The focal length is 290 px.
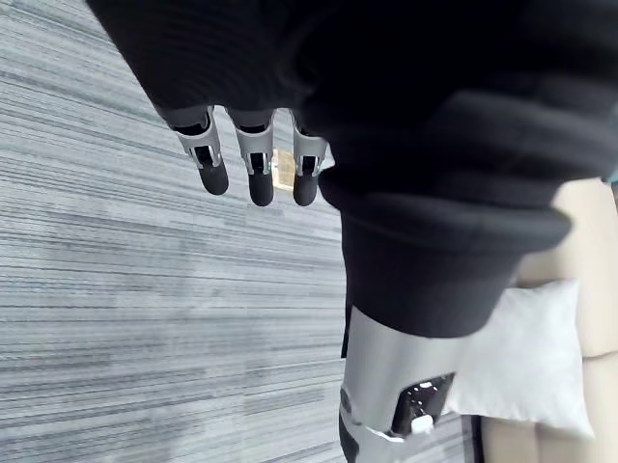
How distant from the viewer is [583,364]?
2.744ft

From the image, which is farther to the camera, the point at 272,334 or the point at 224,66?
the point at 272,334

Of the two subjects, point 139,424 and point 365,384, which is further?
point 139,424

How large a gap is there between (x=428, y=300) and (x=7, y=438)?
62.2cm

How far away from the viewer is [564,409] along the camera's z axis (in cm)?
79.4

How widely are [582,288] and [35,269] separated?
1292 millimetres

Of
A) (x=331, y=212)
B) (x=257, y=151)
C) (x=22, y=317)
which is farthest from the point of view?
(x=331, y=212)

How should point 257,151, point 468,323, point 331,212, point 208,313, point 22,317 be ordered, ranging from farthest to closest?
point 331,212 → point 208,313 → point 22,317 → point 257,151 → point 468,323

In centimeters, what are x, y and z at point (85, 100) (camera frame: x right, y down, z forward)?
(-39.8, -24.0, 50.6)

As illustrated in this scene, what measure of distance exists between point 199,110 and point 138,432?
58.8 centimetres

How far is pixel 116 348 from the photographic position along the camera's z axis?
1.594 ft

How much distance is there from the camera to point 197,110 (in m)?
0.100

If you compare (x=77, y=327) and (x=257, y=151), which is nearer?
(x=257, y=151)

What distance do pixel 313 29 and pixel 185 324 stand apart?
0.588m

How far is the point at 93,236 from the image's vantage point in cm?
48.7

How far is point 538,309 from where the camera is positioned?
824 mm

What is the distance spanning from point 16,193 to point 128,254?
0.173 metres

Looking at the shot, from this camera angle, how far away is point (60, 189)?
1.544ft

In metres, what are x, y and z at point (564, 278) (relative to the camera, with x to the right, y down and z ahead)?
(0.740, 0.115, 0.875)

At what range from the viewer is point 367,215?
59 millimetres

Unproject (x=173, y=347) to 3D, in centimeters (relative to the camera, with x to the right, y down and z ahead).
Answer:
(-26.0, 19.6, 53.4)

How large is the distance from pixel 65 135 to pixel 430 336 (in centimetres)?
63.6

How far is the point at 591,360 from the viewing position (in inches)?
32.86
